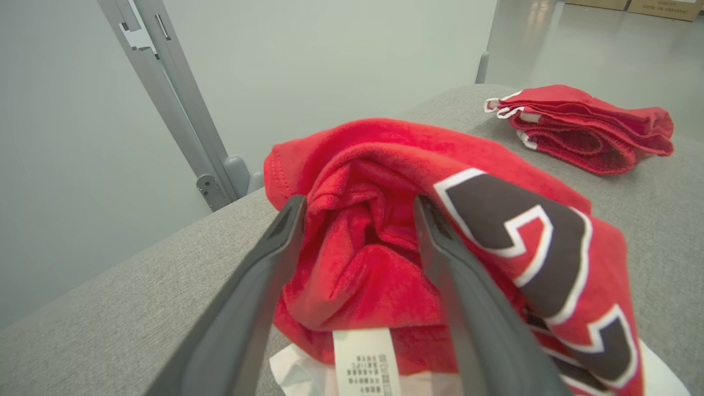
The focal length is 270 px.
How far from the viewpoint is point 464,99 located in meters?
0.39

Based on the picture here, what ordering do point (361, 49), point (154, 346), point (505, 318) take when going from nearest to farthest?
point (505, 318)
point (154, 346)
point (361, 49)

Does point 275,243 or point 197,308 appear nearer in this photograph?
point 275,243

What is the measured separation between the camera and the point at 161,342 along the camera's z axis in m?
0.17

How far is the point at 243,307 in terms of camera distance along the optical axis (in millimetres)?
66

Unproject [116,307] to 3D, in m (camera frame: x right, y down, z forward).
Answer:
(-0.172, 0.086, 0.185)

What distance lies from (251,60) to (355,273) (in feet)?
1.48

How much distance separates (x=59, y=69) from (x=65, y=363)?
346 millimetres

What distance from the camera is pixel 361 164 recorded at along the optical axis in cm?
10.2

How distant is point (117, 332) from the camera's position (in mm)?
171

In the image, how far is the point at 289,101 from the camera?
1.691 ft

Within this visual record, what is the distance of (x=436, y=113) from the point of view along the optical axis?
0.37 m

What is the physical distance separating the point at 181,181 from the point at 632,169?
0.63 metres

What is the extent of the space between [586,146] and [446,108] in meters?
0.17

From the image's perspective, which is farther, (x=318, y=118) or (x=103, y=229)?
(x=318, y=118)

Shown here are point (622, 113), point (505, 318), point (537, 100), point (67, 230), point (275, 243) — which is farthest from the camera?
point (67, 230)

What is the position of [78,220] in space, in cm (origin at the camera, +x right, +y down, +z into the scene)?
(-42.8, 4.9, 39.5)

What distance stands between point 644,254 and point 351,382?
0.23m

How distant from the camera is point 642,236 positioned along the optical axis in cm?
19.6

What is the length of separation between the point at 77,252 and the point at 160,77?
1.039 ft

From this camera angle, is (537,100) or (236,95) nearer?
(537,100)

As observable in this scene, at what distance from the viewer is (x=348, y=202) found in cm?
10.4

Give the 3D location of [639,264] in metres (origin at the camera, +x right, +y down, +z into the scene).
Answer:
(0.205, 0.054, 0.180)
